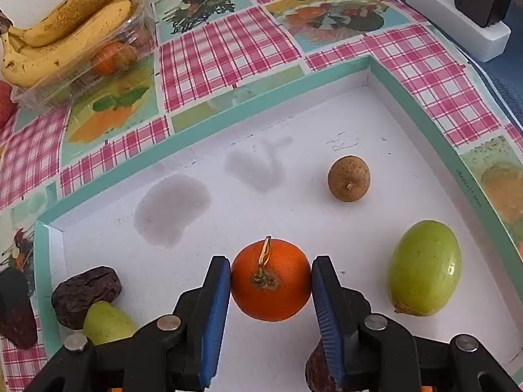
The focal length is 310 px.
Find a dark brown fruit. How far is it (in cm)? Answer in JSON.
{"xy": [348, 177], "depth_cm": 16.6}
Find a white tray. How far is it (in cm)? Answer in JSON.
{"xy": [206, 188], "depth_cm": 20.6}
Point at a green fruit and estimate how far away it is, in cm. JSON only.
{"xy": [424, 270], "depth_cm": 12.6}
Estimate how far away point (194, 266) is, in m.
0.184
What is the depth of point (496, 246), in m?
0.139
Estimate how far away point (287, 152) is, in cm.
20.6
